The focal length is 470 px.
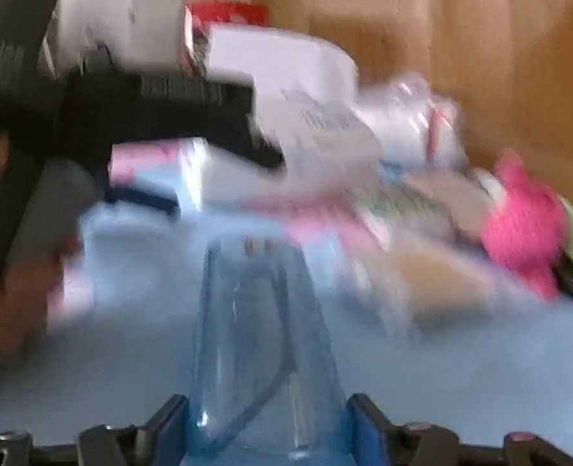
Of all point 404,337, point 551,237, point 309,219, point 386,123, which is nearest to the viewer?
point 404,337

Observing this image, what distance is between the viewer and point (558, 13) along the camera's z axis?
1.391 feet

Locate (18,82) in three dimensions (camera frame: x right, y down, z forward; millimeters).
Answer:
(-106, -64, 164)

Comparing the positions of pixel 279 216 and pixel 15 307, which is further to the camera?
pixel 279 216

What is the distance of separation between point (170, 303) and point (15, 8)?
167 millimetres

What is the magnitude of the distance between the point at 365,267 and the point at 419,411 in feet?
0.303

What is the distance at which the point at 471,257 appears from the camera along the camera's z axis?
30.6cm

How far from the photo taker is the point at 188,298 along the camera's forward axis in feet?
0.811

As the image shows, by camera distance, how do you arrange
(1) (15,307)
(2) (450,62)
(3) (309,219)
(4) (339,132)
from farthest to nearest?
(2) (450,62) > (4) (339,132) > (3) (309,219) > (1) (15,307)

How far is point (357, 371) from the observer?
0.659ft

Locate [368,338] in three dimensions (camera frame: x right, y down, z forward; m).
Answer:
(0.039, 0.050, 0.221)

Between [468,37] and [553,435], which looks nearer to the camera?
[553,435]

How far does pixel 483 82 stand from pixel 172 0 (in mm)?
585

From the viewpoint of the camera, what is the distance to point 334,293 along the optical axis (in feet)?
0.842

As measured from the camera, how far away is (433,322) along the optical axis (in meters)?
0.235

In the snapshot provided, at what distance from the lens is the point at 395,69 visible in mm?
611

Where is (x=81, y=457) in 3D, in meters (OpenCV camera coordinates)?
(-0.037, 0.040, 0.074)

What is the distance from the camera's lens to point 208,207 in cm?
36.0

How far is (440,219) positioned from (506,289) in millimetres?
67

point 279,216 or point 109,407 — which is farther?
point 279,216

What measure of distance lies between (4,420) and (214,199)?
232 mm

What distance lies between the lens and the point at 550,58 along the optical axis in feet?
1.478

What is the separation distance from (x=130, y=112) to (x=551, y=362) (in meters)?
0.228
